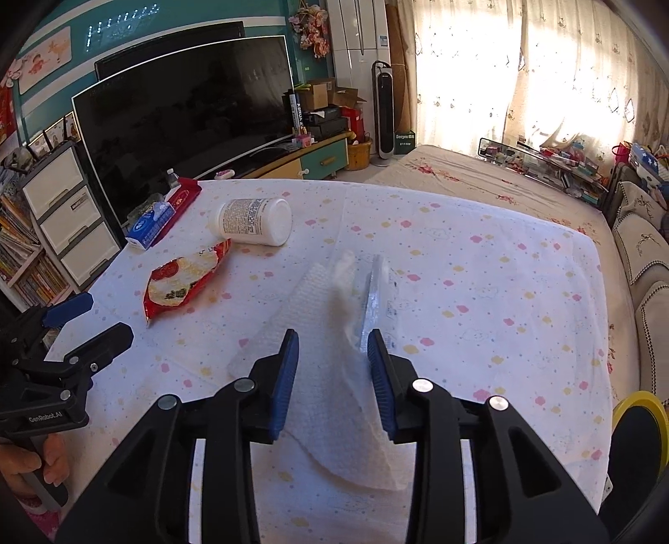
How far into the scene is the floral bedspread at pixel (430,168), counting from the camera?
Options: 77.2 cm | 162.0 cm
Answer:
162.0 cm
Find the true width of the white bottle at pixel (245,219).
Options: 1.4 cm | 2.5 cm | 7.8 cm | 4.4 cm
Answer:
4.4 cm
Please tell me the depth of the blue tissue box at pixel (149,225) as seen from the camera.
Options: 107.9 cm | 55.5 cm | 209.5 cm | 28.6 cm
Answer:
28.6 cm
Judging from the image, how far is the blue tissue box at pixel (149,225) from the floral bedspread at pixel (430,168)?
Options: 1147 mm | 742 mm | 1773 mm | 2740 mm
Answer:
1773 mm
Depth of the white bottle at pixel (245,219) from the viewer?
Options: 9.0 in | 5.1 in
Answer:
9.0 in
